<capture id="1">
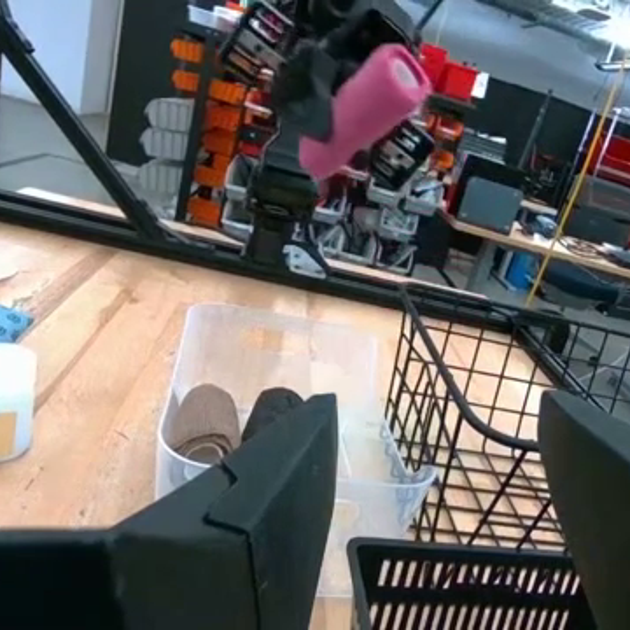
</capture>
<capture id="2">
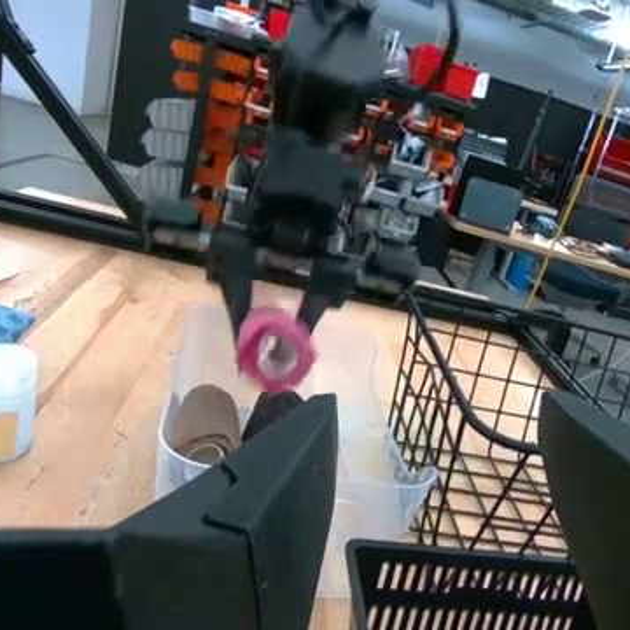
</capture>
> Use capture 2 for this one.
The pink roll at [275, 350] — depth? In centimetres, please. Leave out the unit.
35.5
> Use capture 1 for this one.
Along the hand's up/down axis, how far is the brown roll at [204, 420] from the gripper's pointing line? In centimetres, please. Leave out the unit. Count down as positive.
+11.9
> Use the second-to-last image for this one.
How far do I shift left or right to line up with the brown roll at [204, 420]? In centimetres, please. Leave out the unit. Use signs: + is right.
-11.6
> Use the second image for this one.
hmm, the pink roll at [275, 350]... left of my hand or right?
left
